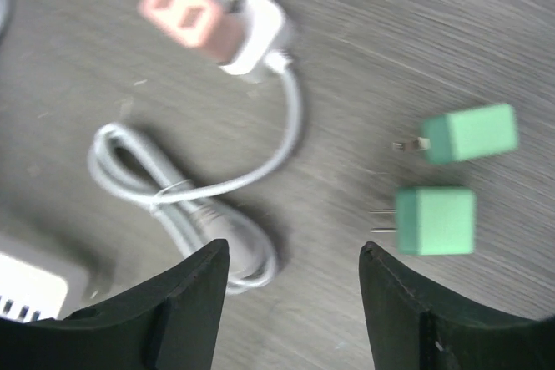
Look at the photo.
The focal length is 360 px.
If the white power strip at [12, 280] tows the brownish-pink plug at [205, 29] behind it, which way is the pair heading in the image, left or right? Return JSON. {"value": "left"}
In photo terms, if a rope tied to the white power strip at [12, 280] is pulled leftwards, does the white power strip at [12, 280] move toward the centre or away from the centre? Return JSON. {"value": "away from the centre"}
In the camera's view, would moving the gripper a little to the right bring it sideways nearer to the brownish-pink plug at [205, 29]? Return JSON. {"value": "no"}
